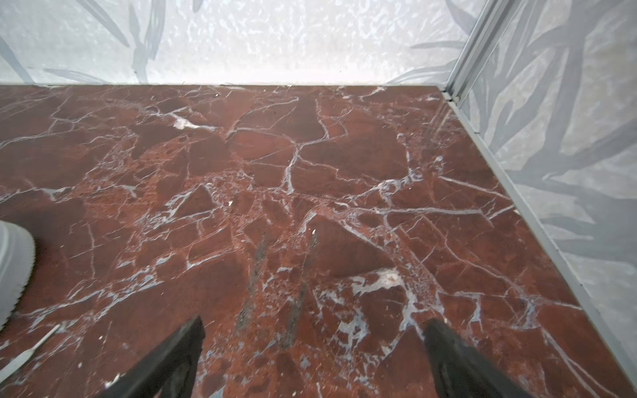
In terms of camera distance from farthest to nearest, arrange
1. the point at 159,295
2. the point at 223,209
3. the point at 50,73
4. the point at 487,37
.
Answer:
the point at 50,73
the point at 487,37
the point at 223,209
the point at 159,295

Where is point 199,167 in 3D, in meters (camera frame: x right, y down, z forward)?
(-0.143, -0.040, 0.291)

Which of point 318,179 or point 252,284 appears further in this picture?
point 318,179

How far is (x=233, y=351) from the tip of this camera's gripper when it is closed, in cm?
12.6

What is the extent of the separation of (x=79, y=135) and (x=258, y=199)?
28.4 centimetres

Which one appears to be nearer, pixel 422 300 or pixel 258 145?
pixel 422 300

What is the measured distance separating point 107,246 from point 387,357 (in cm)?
28.4

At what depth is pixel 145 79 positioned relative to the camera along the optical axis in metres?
0.42

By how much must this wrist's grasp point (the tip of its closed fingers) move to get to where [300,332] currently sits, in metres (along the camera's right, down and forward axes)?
(-0.007, 0.055, 0.098)

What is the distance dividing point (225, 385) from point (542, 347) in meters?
0.26

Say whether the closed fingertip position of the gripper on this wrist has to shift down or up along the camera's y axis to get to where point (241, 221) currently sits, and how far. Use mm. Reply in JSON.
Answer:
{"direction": "up", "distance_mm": 28}

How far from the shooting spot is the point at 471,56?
1.310 ft

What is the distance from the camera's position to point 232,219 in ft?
0.82

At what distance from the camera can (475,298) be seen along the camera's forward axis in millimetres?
212

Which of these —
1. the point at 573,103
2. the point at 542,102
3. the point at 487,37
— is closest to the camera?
the point at 573,103

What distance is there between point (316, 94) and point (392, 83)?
175 mm

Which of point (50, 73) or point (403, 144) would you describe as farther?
point (50, 73)

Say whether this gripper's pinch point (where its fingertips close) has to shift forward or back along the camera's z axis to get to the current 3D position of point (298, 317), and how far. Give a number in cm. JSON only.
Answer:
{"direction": "forward", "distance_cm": 10.4}

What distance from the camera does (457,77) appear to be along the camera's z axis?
1.409 ft

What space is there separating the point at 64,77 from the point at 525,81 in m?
0.78

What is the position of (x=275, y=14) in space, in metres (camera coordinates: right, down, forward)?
(-0.057, -0.285, 0.366)

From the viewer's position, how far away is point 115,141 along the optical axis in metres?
0.31

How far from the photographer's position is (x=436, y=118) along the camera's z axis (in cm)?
36.3

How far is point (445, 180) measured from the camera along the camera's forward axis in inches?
11.46

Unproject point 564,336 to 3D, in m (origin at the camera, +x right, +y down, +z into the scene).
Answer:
(0.223, 0.112, 0.197)

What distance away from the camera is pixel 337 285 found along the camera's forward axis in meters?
0.21

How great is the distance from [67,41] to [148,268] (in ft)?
1.41
